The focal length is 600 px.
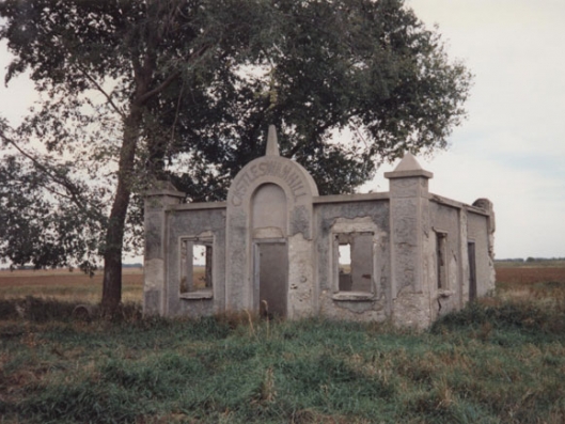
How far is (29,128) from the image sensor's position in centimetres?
1874

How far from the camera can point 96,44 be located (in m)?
18.8

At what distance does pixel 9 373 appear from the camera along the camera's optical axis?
9.02m

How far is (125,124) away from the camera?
18610mm

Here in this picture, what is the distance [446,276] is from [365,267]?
253 inches

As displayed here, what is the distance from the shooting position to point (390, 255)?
1438 cm

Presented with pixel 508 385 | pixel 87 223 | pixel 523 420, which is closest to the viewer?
pixel 523 420

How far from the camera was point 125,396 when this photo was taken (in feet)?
26.0

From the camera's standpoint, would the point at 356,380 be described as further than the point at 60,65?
No

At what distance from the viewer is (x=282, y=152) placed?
21.8 meters

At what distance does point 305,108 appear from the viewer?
20.7 meters

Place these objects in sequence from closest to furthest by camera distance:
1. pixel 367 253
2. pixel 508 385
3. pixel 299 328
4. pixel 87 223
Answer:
pixel 508 385
pixel 299 328
pixel 87 223
pixel 367 253

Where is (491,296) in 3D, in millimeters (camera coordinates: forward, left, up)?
(19221, -6736, -2715)

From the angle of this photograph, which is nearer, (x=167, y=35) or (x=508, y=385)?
(x=508, y=385)

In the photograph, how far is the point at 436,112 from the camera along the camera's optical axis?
2170 cm

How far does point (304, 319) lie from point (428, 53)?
12.3 meters

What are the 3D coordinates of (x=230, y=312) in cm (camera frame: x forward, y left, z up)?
(1547, 134, -258)

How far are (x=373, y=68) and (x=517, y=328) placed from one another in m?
9.33

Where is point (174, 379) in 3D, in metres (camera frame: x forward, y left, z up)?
(9.07, 1.62, -2.52)

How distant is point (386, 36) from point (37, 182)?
505 inches

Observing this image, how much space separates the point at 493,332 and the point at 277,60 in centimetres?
1000

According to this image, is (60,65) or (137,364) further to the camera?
(60,65)

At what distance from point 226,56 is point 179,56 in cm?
150
